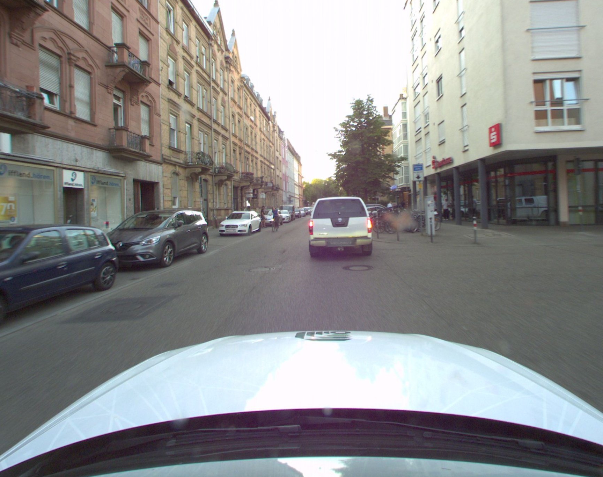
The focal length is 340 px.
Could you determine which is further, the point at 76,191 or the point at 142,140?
the point at 142,140

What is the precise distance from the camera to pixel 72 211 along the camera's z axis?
13305mm

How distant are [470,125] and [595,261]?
9.83 meters

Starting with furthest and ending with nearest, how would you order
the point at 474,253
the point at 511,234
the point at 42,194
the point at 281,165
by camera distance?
the point at 281,165 > the point at 511,234 > the point at 42,194 > the point at 474,253

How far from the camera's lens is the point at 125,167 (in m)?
15.7

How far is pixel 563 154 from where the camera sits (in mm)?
14169

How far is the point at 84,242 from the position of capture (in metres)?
6.98

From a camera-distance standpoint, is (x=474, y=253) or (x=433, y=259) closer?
(x=433, y=259)

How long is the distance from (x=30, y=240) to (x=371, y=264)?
24.0 ft

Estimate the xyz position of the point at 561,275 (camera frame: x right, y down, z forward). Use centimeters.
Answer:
(511, 72, 650)

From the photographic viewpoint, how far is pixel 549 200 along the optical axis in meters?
14.7

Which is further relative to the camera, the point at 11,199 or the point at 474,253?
the point at 11,199

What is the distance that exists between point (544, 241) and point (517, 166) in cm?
583

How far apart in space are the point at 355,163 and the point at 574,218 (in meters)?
20.6

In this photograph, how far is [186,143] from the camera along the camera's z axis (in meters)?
22.6

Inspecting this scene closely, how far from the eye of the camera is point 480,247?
1122cm

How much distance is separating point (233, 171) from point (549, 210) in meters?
22.9

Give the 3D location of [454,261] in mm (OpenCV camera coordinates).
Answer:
(3898, 571, 8497)

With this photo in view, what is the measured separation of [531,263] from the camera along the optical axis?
7.79 m

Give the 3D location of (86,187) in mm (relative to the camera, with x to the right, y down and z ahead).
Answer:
(-8210, -1967, 13253)

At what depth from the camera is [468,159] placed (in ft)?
52.4

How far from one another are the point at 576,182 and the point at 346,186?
2462 centimetres

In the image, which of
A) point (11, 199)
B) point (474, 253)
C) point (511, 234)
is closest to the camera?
point (474, 253)
